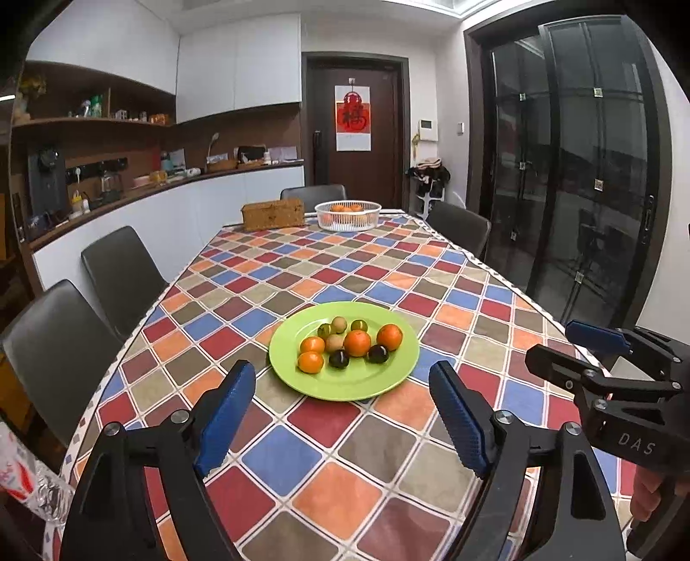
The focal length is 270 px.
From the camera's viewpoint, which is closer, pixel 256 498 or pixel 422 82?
pixel 256 498

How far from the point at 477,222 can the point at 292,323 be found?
66.3 cm

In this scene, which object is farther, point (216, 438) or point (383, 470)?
point (383, 470)

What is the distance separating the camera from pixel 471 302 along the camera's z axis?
1.661 ft

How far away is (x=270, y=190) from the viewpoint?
188.5 centimetres

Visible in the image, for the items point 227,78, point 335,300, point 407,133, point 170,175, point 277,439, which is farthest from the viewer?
point 407,133

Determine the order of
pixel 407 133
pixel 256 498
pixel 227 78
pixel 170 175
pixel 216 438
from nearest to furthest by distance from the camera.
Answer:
pixel 216 438
pixel 256 498
pixel 227 78
pixel 170 175
pixel 407 133

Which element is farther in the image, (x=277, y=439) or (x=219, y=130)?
(x=219, y=130)

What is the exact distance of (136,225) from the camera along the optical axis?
1.008 metres

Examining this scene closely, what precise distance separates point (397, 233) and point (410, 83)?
1.965m

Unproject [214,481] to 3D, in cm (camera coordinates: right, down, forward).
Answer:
(-13.6, 19.9, 20.4)

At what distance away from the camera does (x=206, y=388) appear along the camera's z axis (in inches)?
12.71

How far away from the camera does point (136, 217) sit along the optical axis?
3.308ft

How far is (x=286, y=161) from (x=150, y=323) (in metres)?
1.861

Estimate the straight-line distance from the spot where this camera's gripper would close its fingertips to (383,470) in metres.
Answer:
0.181

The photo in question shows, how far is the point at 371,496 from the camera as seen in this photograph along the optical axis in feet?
0.661

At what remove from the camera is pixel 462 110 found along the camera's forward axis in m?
1.578

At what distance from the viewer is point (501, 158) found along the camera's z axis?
1485 mm

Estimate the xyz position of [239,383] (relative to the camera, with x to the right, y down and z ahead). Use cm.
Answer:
(-4.4, 3.8, 10.3)

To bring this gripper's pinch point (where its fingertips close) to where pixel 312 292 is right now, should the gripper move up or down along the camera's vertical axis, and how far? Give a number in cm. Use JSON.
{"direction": "up", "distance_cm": 3.6}

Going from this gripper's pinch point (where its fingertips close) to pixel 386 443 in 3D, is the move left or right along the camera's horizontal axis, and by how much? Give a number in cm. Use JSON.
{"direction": "right", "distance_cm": 4.9}

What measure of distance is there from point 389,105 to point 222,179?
167.8cm

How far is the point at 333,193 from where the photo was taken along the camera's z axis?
1.364 metres

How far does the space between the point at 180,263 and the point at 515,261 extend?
2.273 m

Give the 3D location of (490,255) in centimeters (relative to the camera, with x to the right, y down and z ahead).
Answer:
(117.4, -30.3, 185.8)

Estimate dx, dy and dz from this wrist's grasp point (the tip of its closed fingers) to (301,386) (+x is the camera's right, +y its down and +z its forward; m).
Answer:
(-0.050, 0.079, 0.181)

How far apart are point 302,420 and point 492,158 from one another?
6.917 ft
